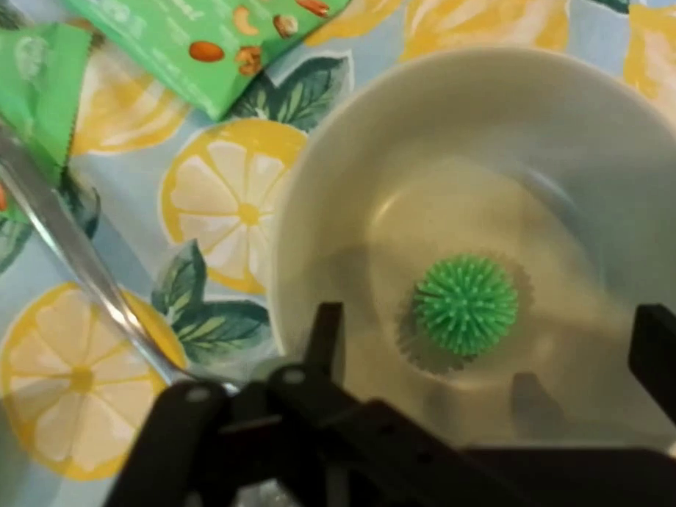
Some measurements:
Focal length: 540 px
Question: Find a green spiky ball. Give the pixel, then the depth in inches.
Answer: (466, 305), 8in

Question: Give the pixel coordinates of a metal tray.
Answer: This photo doesn't show any metal tray.

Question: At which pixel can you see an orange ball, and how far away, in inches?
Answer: The camera can't see the orange ball from here.

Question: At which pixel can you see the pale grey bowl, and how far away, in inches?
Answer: (505, 76), 7in

